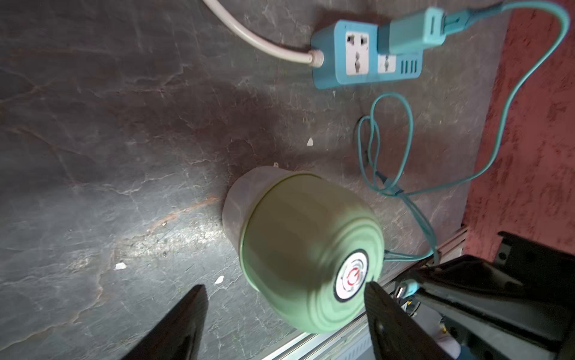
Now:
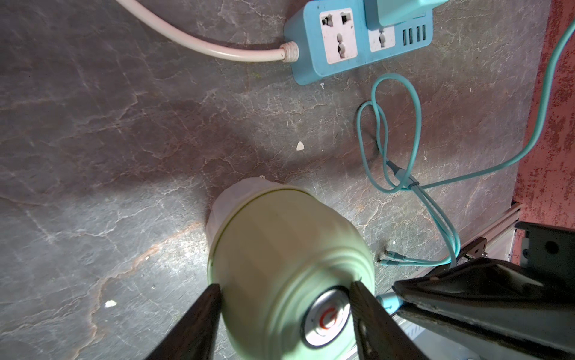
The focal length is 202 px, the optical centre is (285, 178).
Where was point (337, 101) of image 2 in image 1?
[343, 109]
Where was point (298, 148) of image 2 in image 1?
[308, 143]
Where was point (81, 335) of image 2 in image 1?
[86, 296]
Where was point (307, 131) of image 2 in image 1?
[317, 130]
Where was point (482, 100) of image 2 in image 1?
[447, 132]
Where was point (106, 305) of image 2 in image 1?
[116, 267]
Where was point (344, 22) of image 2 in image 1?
[362, 43]
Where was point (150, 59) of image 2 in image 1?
[200, 37]
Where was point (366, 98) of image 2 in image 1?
[363, 112]
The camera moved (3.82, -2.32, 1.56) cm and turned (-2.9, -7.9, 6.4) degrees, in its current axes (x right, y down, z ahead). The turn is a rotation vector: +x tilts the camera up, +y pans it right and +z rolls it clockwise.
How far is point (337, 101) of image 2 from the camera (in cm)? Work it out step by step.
Match in image 1: (343, 109)
Lens distortion: small
Corrected for the turn = (343, 109) rotated by (2.9, 7.9, -6.4) degrees = (367, 86)
Disparity in x = 367 − 337 = 30 px
Pixels from centre = 367 − 285 = 82 px
Depth = (focal length × move right − pixels from centre × move ahead) / disparity = (202 × 3.82 − 82 × 1.56) / 30 = (771.64 − 127.92) / 30 = 643.72 / 30 = 21.5 cm
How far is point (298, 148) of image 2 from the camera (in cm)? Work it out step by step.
Match in image 1: (308, 143)
Lens distortion: small
Corrected for the turn = (308, 143) rotated by (2.9, 7.9, -6.4) degrees = (332, 127)
Disparity in x = 332 − 298 = 34 px
Pixels from centre = 332 − 285 = 47 px
Depth = (focal length × move right − pixels from centre × move ahead) / disparity = (202 × 3.82 − 47 × 1.56) / 34 = (771.64 − 73.32) / 34 = 698.32 / 34 = 20.5 cm
